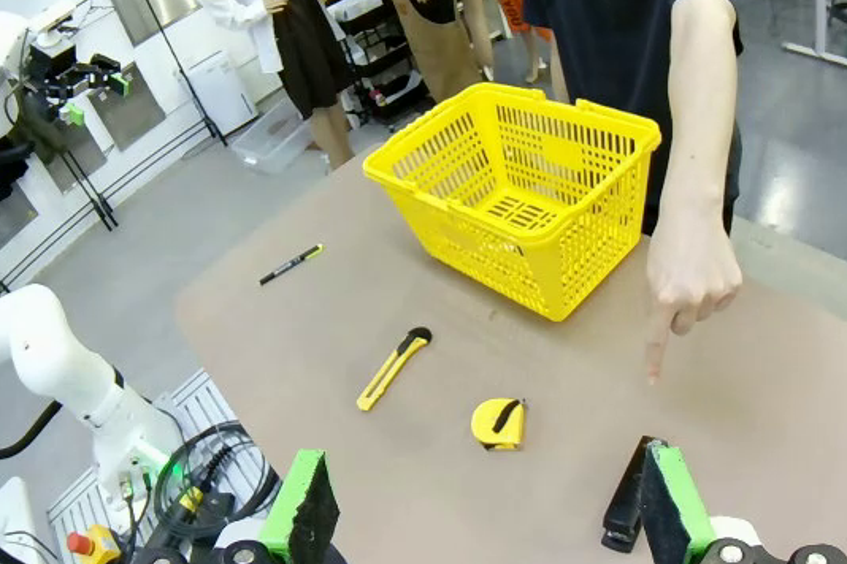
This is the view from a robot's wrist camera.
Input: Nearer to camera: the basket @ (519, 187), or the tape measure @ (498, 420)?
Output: The tape measure.
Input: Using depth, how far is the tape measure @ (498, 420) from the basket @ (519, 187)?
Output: Around 44.7 centimeters.
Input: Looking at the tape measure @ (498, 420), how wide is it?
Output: Around 6.1 centimeters.
